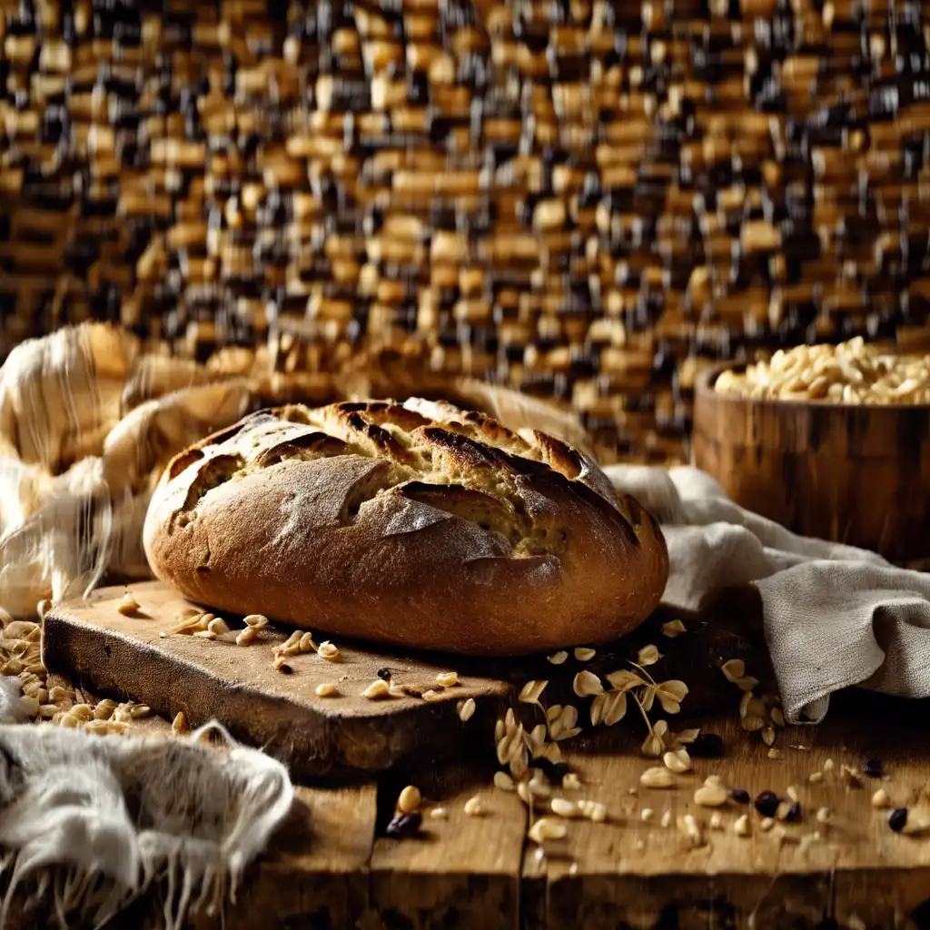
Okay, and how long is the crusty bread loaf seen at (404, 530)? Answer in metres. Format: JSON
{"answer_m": 0.230}
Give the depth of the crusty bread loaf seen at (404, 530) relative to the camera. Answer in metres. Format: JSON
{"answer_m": 0.829}
